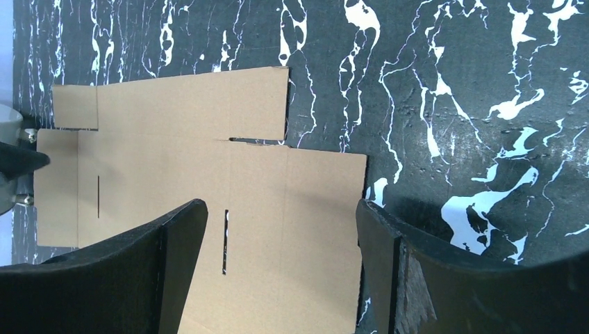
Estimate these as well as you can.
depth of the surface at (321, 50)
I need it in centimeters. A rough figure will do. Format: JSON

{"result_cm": 21}

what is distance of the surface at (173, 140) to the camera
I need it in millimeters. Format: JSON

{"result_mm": 307}

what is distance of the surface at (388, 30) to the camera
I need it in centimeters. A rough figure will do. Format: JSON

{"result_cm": 18}

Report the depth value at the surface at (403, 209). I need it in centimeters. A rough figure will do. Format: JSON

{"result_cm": 18}

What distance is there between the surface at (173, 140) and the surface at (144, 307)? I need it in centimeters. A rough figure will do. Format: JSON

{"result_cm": 24}

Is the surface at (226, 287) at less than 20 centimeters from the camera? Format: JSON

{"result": false}

